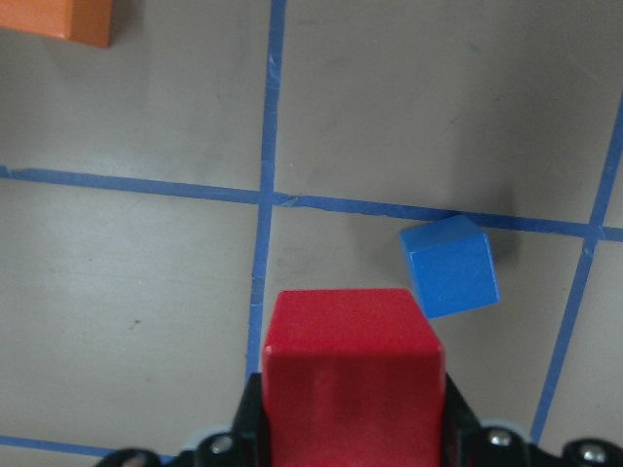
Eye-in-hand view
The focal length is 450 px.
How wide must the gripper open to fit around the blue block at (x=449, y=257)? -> About 5.0 centimeters.
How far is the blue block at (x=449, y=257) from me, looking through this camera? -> About 27.9 centimeters.
